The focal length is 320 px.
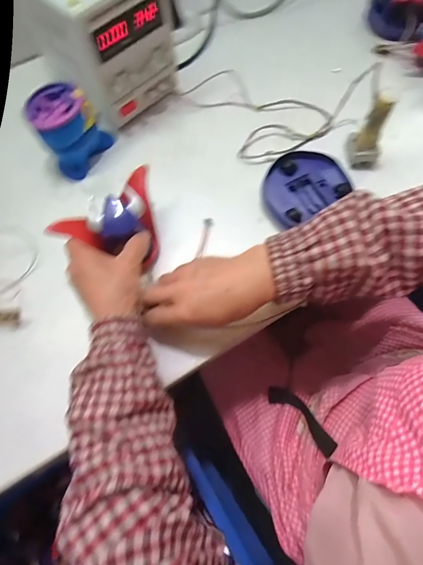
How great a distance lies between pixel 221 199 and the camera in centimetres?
44.6

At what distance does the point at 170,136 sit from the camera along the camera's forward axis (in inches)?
19.17

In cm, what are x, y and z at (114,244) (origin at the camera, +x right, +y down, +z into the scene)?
(-10.6, -4.2, 35.6)

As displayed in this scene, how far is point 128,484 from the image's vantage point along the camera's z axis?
0.224 metres

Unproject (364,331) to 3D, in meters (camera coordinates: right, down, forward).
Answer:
(0.244, 0.078, 0.515)

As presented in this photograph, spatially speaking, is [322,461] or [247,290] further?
[322,461]

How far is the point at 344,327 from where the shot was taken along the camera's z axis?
526 mm

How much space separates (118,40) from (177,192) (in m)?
0.191

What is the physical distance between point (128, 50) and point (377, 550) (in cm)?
53.9

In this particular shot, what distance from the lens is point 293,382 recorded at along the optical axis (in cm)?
52.8

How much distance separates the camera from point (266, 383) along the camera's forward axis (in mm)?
532

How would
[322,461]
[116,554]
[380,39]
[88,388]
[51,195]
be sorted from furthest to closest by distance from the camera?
[380,39] → [51,195] → [322,461] → [88,388] → [116,554]

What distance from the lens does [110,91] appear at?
0.418 m

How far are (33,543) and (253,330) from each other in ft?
1.740

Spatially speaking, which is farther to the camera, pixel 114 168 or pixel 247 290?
pixel 114 168

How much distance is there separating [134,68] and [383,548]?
538 mm

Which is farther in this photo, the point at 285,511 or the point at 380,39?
the point at 380,39

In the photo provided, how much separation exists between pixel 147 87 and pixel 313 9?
0.392m

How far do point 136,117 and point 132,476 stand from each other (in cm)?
46.1

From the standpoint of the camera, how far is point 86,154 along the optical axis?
454 mm

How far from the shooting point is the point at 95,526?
0.216m

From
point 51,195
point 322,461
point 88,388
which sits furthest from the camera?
point 51,195

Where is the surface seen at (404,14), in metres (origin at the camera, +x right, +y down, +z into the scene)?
(0.302, -0.418, 0.506)
